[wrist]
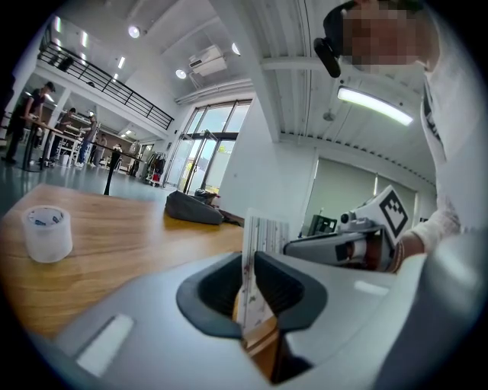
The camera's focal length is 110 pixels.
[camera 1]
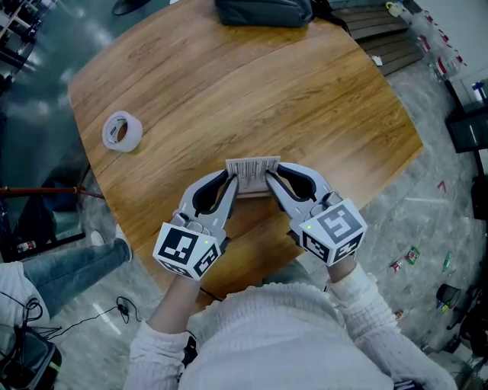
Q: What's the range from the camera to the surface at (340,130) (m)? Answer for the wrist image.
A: Its depth is about 1.80 m.
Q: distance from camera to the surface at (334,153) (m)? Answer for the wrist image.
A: I'd say 2.28 m.
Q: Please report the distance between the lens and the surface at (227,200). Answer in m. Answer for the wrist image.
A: The surface at (227,200) sits about 3.08 m away.
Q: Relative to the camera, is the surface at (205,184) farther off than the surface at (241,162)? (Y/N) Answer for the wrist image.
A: Y
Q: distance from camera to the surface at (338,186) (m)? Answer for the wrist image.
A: The camera is 2.33 m from the surface at (338,186).
